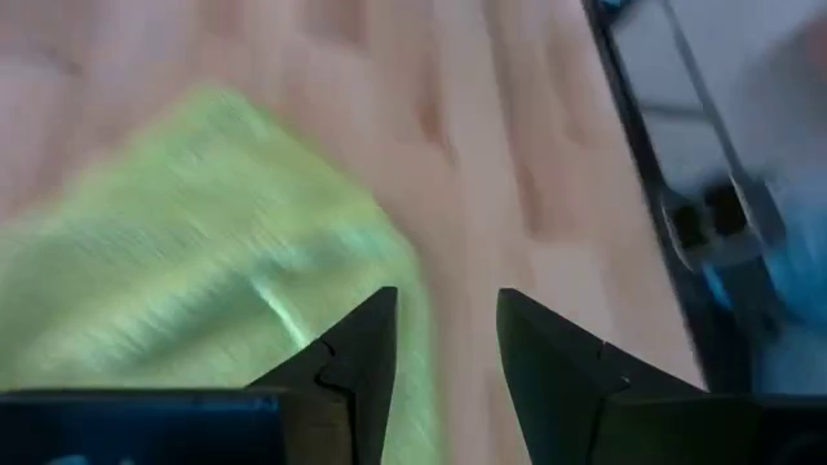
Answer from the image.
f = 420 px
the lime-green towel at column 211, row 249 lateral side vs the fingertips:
left
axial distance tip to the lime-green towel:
7 cm
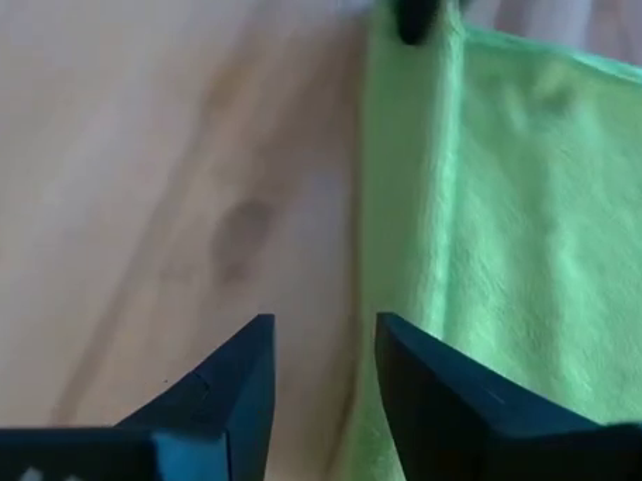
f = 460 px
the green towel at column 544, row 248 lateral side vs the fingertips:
right
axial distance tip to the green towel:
8 cm
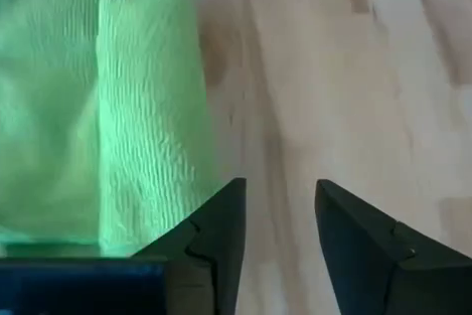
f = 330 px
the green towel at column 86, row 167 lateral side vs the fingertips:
left
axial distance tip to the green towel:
4 cm
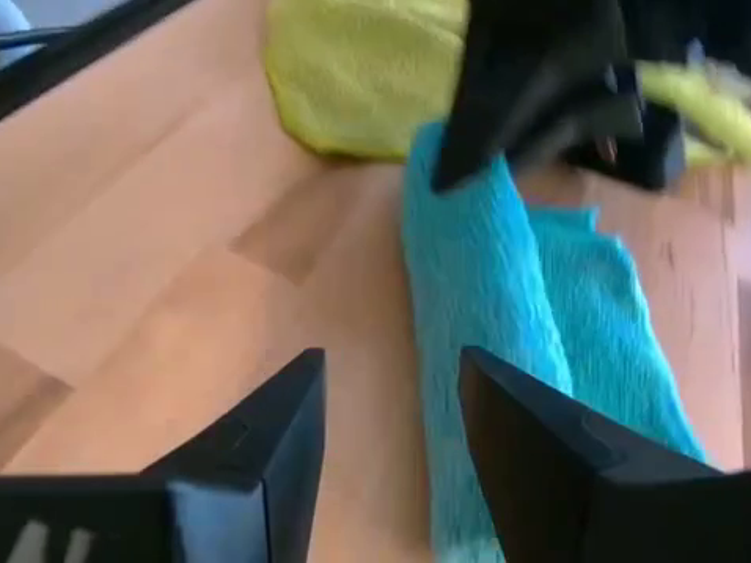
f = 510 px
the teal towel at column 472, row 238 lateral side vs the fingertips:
right
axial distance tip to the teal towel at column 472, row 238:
7 cm
